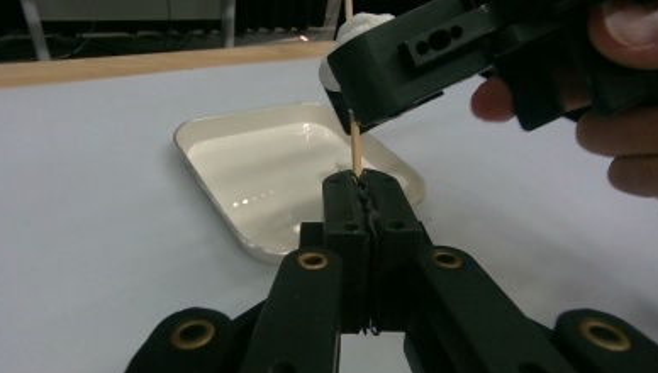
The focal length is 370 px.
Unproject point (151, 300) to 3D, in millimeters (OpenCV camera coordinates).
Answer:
(-89, 58, 182)

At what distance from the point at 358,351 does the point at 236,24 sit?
2.282 meters

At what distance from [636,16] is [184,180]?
0.245 metres

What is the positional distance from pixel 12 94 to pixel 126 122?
9.7cm

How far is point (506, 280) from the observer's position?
24.3 cm

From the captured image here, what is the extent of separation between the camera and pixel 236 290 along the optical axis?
0.646 ft

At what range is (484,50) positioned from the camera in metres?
0.109

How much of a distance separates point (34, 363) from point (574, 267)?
0.323 metres

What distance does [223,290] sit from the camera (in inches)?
7.69

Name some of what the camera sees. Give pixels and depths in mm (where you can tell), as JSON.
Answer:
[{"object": "thin wooden skewer", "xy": [353, 143]}, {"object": "shallow white tray", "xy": [192, 134], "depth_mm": 281}]

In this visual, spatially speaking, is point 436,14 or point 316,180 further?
point 316,180

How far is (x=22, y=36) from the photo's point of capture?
1491mm

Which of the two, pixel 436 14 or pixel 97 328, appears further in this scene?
pixel 97 328

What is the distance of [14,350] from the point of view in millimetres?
153

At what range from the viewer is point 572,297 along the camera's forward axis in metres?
0.243

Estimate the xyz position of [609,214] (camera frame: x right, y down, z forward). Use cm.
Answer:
(25.2, 2.5, 33.2)

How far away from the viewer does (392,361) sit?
0.183 metres

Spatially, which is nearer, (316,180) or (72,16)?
(316,180)
